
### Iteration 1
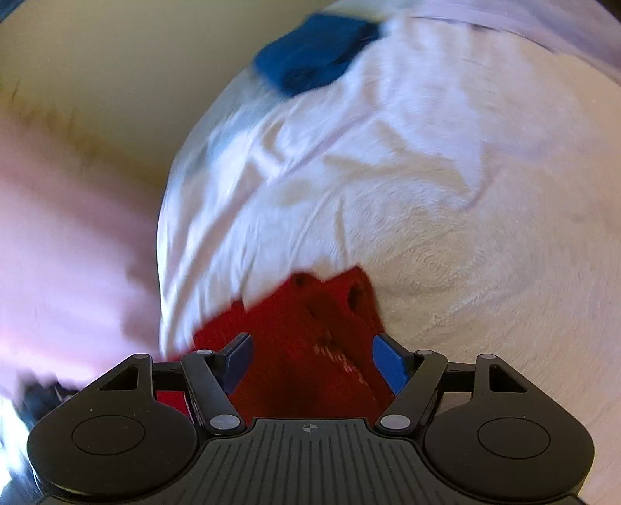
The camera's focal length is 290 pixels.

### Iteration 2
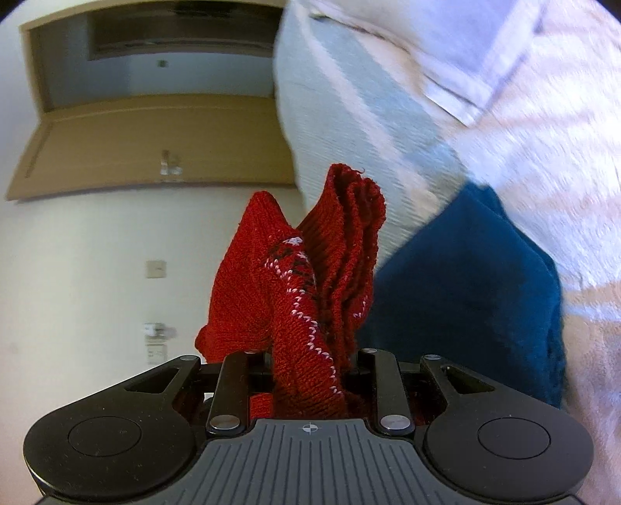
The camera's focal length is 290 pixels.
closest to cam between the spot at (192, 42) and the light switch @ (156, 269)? light switch @ (156, 269)
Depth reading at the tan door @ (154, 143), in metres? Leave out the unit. 1.43
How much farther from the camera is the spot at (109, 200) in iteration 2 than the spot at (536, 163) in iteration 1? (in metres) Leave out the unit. 1.12
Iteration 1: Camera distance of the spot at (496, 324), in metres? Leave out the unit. 0.17
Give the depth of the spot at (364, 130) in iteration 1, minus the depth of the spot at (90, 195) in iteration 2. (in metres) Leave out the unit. -0.94
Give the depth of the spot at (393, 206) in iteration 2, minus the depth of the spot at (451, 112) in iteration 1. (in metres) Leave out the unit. 0.13
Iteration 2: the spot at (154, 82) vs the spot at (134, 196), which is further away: spot at (154, 82)
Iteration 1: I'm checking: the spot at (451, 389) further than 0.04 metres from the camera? Yep.
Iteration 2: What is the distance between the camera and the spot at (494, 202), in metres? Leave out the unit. 0.24
